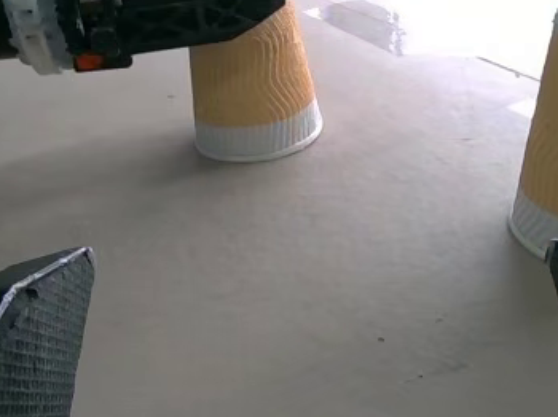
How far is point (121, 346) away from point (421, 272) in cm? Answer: 11.1 cm
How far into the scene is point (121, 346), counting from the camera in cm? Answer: 21.9 cm
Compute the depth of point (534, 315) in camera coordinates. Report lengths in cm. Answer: 20.9 cm
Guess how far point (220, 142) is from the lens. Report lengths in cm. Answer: 32.6 cm
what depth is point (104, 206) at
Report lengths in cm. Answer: 30.0 cm
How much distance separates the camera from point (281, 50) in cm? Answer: 30.5 cm
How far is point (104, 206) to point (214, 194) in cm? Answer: 5.3 cm
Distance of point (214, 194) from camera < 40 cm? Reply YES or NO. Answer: YES
